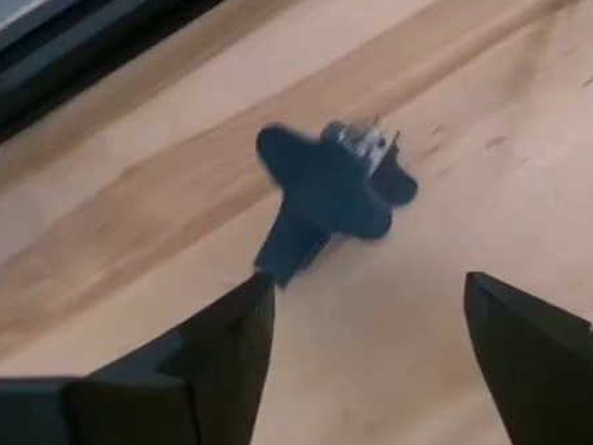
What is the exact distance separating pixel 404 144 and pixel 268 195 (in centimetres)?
4.8

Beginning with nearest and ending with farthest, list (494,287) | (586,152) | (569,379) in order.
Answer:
(569,379), (494,287), (586,152)

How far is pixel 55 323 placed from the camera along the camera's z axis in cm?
15.5

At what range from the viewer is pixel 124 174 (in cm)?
15.6

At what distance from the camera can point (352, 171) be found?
0.341 feet

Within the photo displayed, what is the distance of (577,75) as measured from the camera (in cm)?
13.4

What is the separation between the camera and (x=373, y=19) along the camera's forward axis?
0.147m

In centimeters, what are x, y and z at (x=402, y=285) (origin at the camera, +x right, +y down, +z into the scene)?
(3.4, 2.0, 13.7)

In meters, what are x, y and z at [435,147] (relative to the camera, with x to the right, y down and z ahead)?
(0.046, -0.025, 0.140)

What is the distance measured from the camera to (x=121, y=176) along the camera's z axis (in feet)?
0.512

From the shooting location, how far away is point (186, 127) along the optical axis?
0.154 metres

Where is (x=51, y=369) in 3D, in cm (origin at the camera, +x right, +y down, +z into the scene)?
(-8.2, 4.9, 15.4)

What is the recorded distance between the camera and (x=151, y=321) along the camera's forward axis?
15.0 cm

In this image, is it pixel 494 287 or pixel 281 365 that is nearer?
pixel 494 287

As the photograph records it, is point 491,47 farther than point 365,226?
Yes

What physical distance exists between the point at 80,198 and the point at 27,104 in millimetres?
36

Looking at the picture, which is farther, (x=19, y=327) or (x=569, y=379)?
(x=19, y=327)

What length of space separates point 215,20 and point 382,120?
0.069 metres

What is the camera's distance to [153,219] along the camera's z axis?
153 millimetres

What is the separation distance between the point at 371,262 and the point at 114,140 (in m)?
0.099

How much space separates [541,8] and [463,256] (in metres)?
0.087

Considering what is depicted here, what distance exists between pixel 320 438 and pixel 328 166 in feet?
0.289

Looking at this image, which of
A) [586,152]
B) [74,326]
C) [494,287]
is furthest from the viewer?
[74,326]
